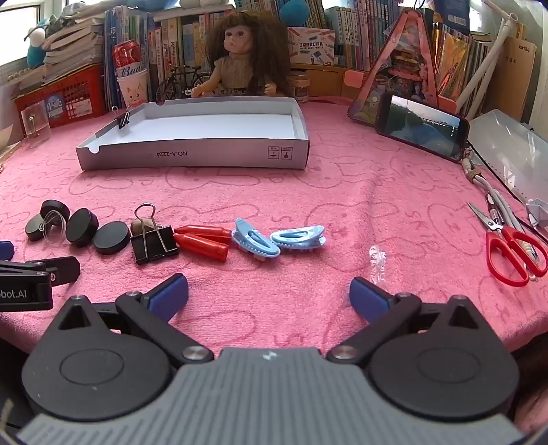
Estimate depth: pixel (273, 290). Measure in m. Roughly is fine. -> 0.16 m
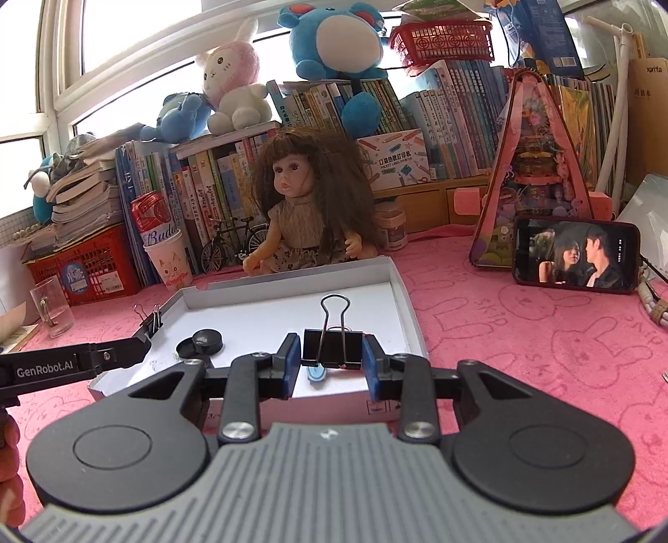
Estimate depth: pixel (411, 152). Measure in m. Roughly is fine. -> 0.51 m
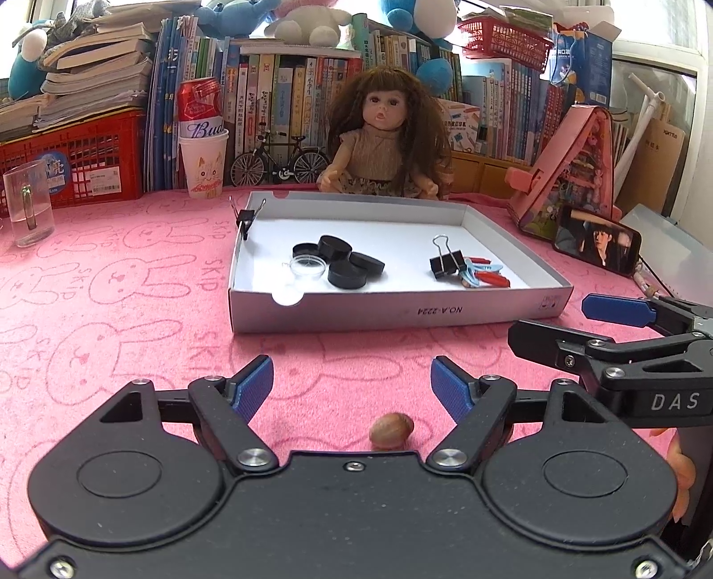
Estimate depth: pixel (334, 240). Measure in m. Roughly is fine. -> 0.33 m
